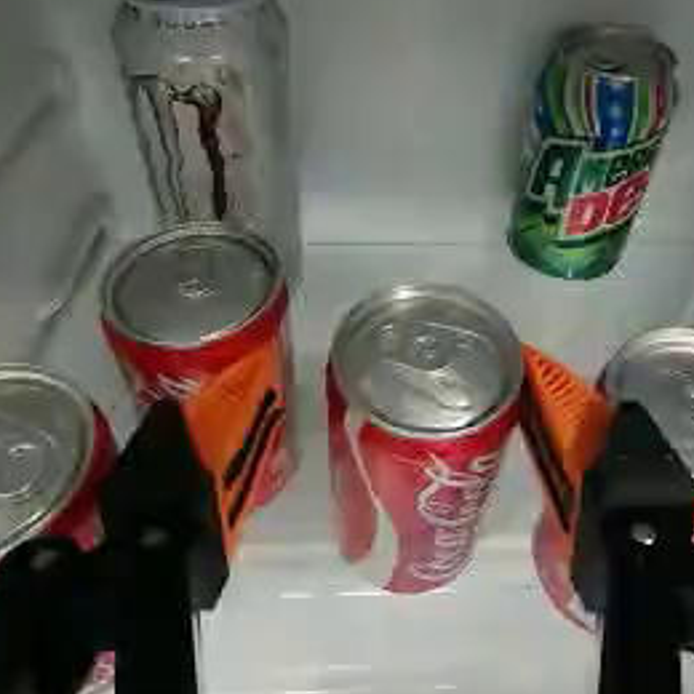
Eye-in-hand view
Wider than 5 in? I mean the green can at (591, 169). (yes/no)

No

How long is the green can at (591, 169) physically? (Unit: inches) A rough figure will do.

5 in

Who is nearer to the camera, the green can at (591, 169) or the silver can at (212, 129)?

The silver can

